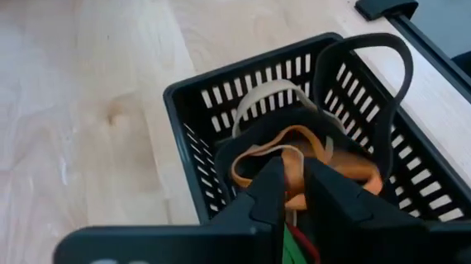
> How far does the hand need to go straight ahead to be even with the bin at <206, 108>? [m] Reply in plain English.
The fingertips would come level with the bin at <206, 108> after a forward move of 0.059 m.
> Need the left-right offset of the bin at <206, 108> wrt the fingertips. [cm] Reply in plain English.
The TCP must translate sideways to align with the bin at <206, 108>, by 4.7 cm left.
